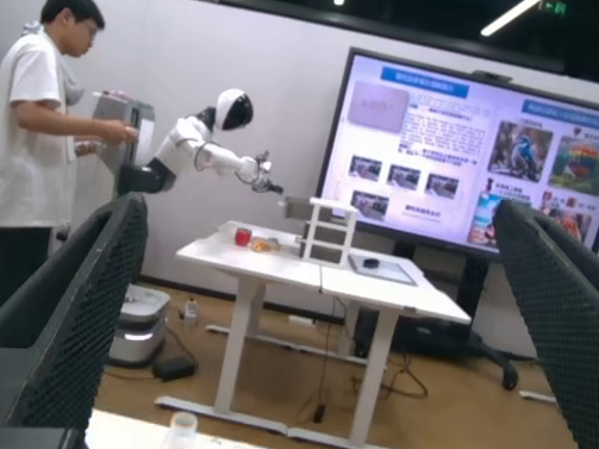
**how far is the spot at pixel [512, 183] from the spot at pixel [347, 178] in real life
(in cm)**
108.9 centimeters

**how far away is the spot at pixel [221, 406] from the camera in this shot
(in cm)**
Looks like 194.5 centimeters.

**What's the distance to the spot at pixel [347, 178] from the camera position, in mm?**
Estimated at 3091 millimeters.

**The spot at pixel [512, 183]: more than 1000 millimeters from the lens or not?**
yep

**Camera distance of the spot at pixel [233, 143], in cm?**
It's 336.8 centimeters away.

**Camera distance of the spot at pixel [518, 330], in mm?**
Depth: 3590 millimeters.

